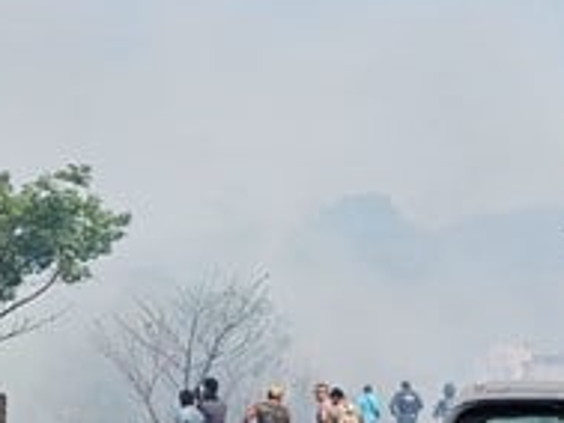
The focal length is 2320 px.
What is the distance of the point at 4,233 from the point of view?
49.2 m

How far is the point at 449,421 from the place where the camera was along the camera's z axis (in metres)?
12.3

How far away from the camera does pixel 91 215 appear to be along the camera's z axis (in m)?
50.7

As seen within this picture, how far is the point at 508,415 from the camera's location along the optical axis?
12.0 m

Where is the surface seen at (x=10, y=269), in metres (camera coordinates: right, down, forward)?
(-5.77, 1.23, 49.18)

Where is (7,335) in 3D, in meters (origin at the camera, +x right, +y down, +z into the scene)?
(-5.83, 2.63, 49.14)

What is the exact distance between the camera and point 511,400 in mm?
11916

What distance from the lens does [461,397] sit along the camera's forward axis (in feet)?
40.7

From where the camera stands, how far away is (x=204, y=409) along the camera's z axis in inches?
1227

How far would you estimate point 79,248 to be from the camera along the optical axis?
1999 inches

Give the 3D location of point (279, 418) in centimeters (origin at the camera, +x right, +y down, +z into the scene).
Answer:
(-4, 271, 3047)

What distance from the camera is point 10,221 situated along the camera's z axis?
49.4 m
